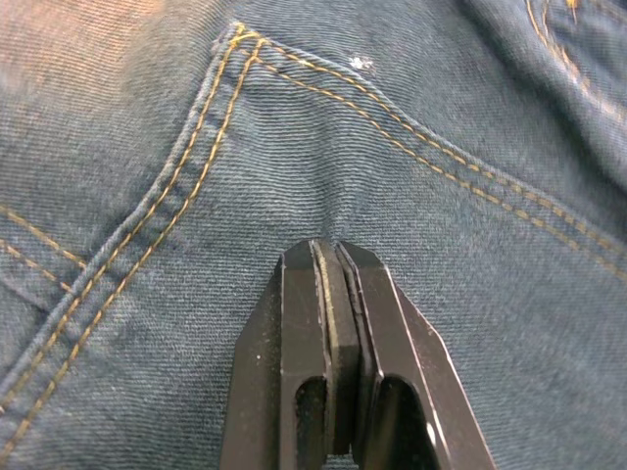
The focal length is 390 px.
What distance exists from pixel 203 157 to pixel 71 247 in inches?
1.41

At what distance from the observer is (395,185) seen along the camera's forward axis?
10.5 cm

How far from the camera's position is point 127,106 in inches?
3.69

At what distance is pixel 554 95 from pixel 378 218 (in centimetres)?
6.7

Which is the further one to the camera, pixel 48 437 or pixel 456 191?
pixel 456 191

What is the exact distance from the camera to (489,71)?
117 mm

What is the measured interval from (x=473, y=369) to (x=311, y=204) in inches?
2.33

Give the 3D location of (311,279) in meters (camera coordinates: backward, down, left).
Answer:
(-0.070, 0.008, 0.000)

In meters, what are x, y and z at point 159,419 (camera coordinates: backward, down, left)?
(-0.081, 0.039, 0.033)

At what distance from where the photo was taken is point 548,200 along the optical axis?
0.11 metres

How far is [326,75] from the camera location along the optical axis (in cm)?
10.4

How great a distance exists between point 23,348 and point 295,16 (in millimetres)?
105

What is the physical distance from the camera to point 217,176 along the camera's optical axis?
0.09 meters

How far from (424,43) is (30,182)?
0.11 meters

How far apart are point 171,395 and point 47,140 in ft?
0.21

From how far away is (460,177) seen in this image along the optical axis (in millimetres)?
108

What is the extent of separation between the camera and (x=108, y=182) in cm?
8.8

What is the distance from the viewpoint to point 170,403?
0.08 meters

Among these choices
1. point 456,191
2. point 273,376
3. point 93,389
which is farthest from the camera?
point 456,191

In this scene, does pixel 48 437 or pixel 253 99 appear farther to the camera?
pixel 253 99

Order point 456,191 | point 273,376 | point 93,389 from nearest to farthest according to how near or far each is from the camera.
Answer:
1. point 273,376
2. point 93,389
3. point 456,191

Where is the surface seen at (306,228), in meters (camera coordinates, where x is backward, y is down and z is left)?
(-0.099, -0.001, 0.002)

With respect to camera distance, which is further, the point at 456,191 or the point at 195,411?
the point at 456,191
